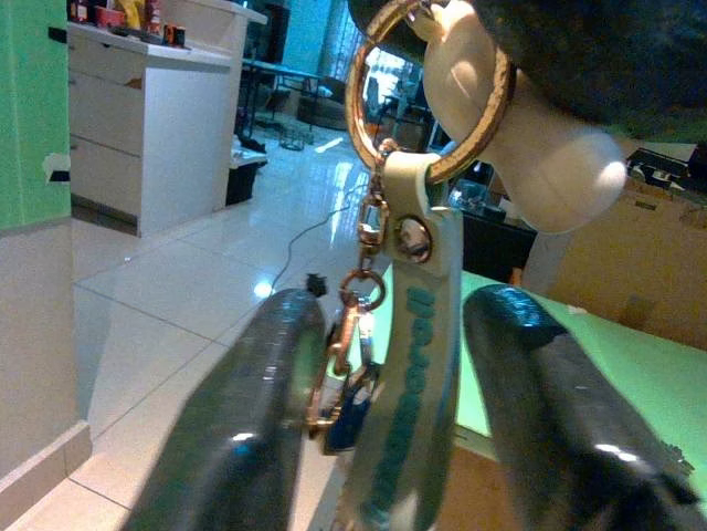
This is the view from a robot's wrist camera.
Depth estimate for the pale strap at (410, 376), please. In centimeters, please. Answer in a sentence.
The range from the camera to the pale strap at (410, 376) is 9.1 centimeters.

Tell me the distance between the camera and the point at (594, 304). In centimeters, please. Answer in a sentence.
The point at (594, 304) sits 95.2 centimeters from the camera.

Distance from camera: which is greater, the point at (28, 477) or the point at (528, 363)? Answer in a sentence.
Out of the point at (28, 477) and the point at (528, 363), the one further from the camera is the point at (28, 477).

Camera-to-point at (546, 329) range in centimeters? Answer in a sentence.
In this image, the depth of the point at (546, 329) is roughly 7.7 centimeters.

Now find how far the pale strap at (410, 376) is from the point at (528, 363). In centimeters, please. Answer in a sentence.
The point at (528, 363) and the pale strap at (410, 376) sit about 2.7 centimeters from each other.

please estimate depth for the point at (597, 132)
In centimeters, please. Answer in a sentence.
The distance from the camera to the point at (597, 132) is 7.1 centimeters.

